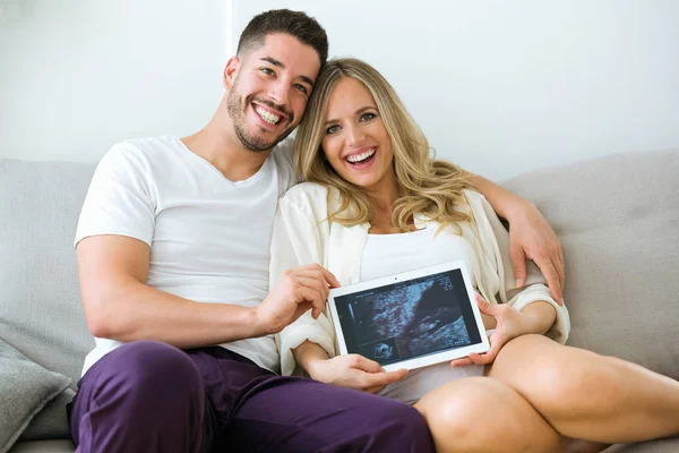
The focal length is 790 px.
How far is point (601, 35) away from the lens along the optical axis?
2373 millimetres

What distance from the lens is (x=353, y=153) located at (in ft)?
5.91

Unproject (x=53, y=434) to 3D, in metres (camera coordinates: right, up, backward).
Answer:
(-0.52, -0.38, -1.44)

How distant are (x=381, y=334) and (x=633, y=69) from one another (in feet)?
4.57

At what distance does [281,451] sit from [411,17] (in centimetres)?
143

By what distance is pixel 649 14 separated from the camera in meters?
2.42

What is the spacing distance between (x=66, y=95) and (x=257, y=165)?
618mm

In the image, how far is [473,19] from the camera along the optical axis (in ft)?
7.64

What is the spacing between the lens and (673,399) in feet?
4.08

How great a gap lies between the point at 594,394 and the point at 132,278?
83 cm

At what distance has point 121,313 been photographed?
1.42 metres

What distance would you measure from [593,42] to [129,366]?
181 centimetres

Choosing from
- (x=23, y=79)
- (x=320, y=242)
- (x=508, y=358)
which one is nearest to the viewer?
(x=508, y=358)

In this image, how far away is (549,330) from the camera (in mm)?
1680

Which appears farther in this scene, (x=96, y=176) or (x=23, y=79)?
(x=23, y=79)

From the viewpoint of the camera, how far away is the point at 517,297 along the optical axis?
67.1 inches

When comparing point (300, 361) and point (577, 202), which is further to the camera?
point (577, 202)

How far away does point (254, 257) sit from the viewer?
168 centimetres

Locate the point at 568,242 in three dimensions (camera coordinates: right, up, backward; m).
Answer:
(0.52, -0.04, -1.81)

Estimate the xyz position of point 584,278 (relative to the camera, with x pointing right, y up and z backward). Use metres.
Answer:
(0.54, -0.11, -1.75)

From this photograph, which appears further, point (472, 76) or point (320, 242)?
point (472, 76)

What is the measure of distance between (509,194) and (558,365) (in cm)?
63

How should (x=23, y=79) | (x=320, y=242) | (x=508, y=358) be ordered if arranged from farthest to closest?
(x=23, y=79), (x=320, y=242), (x=508, y=358)
